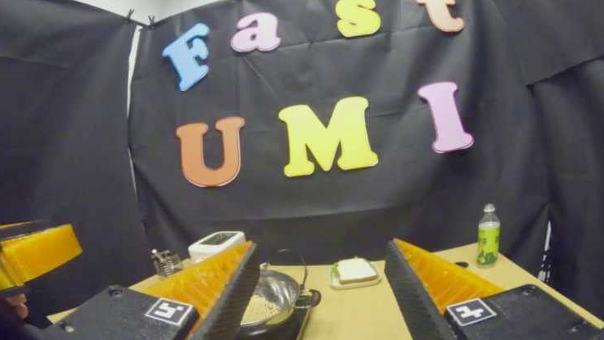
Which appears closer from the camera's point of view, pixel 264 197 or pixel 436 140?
pixel 436 140

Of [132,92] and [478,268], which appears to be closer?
[478,268]

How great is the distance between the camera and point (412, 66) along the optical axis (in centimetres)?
94.1

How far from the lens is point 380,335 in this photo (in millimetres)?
422

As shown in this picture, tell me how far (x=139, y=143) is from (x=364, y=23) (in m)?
1.241

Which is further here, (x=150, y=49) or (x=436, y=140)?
(x=150, y=49)

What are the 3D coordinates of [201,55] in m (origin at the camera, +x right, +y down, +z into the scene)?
(-0.494, -0.604, 1.083)

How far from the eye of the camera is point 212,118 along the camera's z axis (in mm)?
1064

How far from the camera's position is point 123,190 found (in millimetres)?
949

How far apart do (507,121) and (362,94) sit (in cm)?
63.7

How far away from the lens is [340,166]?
100.3cm

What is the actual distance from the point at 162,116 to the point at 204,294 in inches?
46.90

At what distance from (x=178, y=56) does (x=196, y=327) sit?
4.468 feet

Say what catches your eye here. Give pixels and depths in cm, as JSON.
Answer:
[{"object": "pot", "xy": [273, 300], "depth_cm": 52.5}, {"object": "green bottle", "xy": [489, 237], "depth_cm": 54.3}, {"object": "sandwich", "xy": [355, 273], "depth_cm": 70.4}]

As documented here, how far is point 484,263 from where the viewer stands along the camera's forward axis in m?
0.551

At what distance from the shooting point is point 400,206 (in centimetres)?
93.5

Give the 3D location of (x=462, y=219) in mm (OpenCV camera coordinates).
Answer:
(622, 237, 880)

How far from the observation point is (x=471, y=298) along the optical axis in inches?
3.20
